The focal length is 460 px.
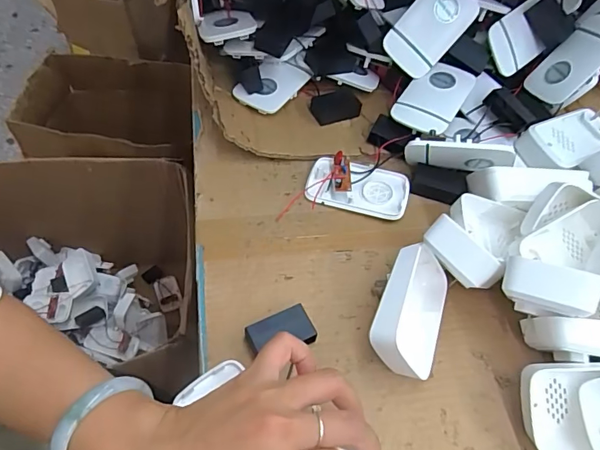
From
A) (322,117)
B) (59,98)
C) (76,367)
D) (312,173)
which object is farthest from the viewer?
(59,98)

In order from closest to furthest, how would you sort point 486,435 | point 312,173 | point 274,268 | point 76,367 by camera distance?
point 76,367, point 486,435, point 274,268, point 312,173

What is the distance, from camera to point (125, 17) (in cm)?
133.4

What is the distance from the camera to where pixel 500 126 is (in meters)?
0.467

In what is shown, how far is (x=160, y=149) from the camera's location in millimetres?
962

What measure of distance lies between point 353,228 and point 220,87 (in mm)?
213

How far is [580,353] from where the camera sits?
328 mm

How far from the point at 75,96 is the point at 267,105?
38.97 inches

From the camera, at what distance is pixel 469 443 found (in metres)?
0.324

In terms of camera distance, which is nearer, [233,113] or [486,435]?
[486,435]

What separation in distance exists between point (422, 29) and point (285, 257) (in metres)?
0.280

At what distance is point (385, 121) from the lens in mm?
474

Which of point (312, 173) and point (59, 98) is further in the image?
point (59, 98)

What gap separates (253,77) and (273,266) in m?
0.219

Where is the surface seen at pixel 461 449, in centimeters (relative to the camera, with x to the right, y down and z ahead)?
(11.3, 15.8, 32.2)

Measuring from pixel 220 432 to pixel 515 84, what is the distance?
18.51 inches

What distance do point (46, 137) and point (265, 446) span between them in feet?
3.215

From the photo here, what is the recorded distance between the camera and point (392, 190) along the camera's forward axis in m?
0.447

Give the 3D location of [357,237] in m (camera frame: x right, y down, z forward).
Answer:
(0.052, 0.011, 0.419)

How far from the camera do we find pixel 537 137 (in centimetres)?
44.5

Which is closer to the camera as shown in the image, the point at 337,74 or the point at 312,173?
the point at 312,173

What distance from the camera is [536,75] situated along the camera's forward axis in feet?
1.655

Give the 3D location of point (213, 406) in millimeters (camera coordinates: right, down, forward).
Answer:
(-48, 101, 252)
